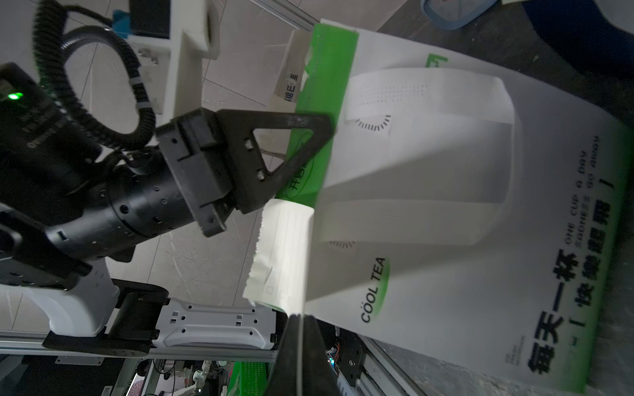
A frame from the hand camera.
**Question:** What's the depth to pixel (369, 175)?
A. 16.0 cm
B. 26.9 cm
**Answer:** A

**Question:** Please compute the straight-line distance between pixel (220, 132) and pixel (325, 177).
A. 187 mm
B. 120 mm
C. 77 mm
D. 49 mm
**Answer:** C

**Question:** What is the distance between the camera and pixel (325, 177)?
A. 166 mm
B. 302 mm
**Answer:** A

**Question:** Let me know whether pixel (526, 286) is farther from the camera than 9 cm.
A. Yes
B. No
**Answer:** A

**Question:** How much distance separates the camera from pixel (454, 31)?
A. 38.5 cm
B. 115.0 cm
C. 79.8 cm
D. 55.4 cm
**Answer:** A

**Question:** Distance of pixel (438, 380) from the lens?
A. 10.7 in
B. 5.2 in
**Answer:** A

